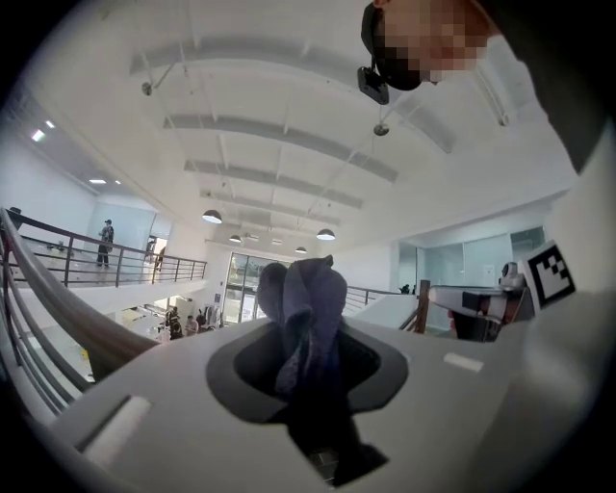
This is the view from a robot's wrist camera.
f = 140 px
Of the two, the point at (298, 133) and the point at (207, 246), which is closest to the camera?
point at (298, 133)
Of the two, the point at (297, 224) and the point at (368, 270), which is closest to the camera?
point at (368, 270)
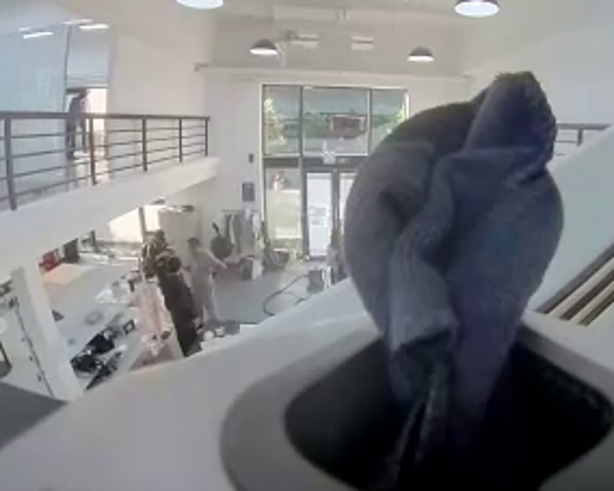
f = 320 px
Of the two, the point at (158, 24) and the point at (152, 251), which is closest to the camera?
point at (158, 24)
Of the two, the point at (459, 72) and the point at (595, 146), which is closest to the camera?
point at (595, 146)
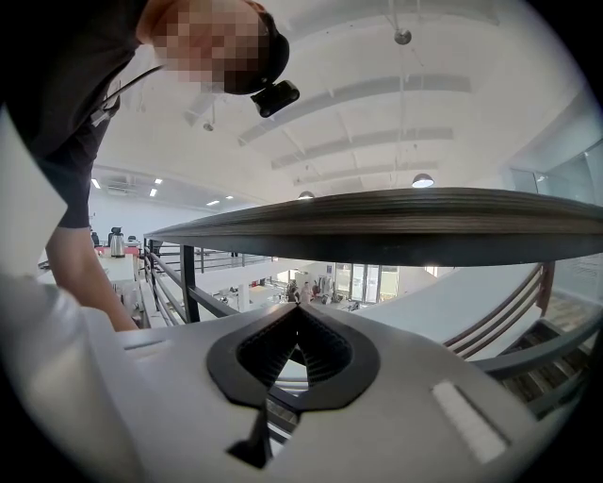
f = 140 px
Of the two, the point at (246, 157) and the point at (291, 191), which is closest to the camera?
point at (246, 157)
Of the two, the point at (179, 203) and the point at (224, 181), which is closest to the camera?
point at (224, 181)
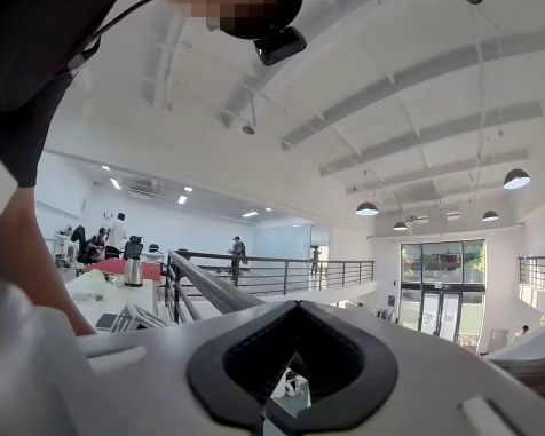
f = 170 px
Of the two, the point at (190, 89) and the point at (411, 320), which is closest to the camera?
point at (190, 89)
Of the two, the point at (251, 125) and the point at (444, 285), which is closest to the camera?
point at (251, 125)
